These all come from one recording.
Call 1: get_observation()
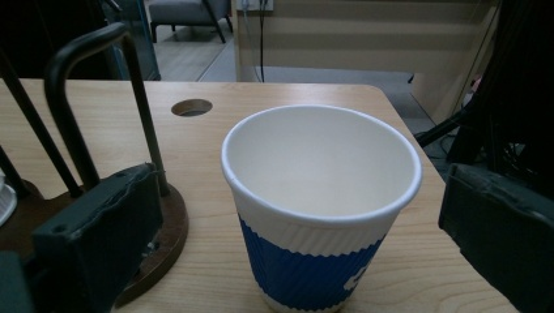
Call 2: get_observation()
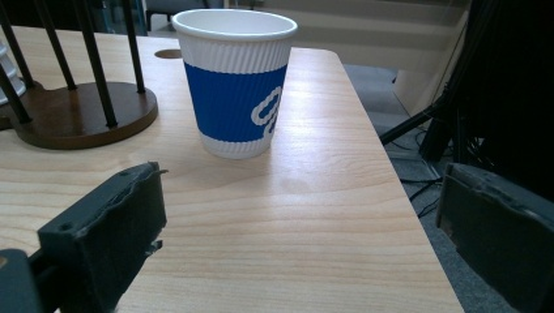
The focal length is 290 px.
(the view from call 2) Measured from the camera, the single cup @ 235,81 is 17 cm away.
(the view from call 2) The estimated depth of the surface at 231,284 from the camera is 13 cm.
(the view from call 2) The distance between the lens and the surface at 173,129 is 24 cm.
